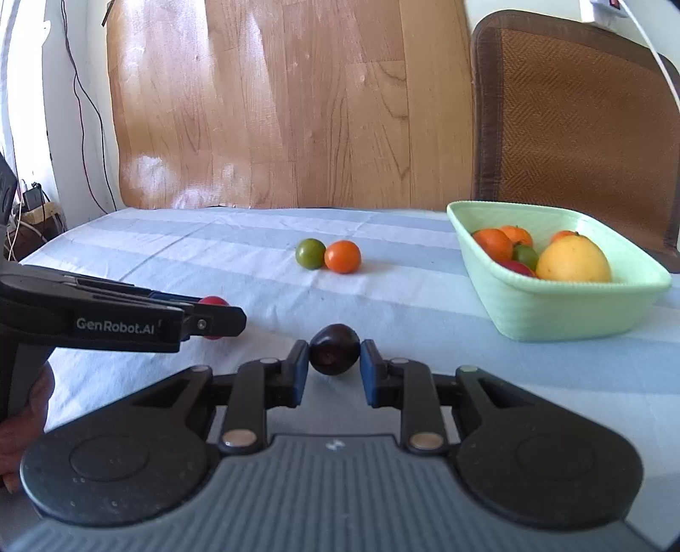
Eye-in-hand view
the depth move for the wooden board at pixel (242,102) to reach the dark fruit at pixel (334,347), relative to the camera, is closer
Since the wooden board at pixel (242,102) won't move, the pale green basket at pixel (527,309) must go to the left in the image to meet it.
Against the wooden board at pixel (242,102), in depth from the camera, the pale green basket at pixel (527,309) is closer.
